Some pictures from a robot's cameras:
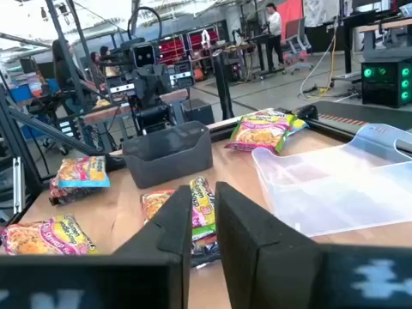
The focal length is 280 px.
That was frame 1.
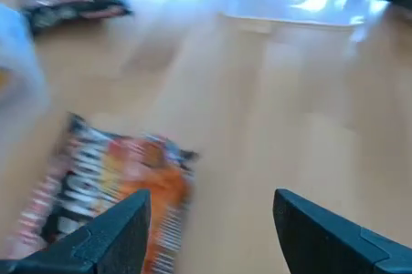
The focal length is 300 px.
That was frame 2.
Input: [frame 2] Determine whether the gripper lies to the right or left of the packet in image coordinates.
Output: Right
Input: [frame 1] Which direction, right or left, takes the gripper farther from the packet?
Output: Right
